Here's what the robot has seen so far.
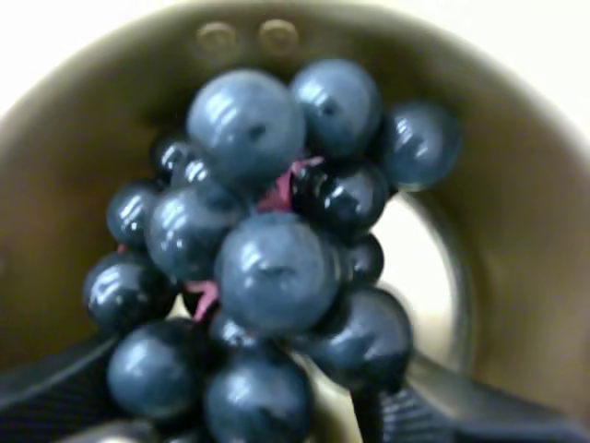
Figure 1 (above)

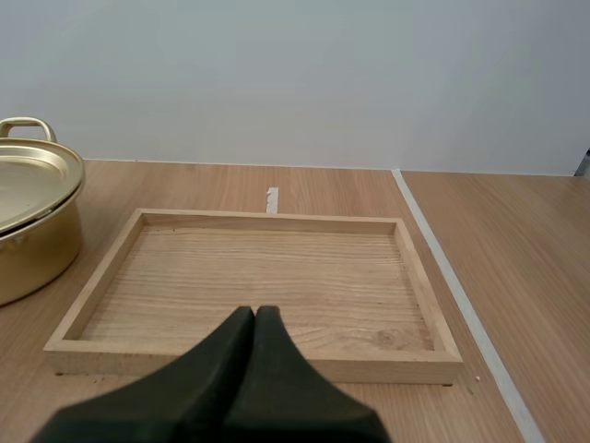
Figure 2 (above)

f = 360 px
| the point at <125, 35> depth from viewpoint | 38.8 centimetres |
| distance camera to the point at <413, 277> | 29.5 centimetres |
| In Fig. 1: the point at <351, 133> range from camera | 8.2 centimetres |
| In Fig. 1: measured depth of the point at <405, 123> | 8.6 centimetres |
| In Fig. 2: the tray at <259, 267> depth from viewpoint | 30.7 centimetres |
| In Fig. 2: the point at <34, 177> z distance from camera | 29.5 centimetres |
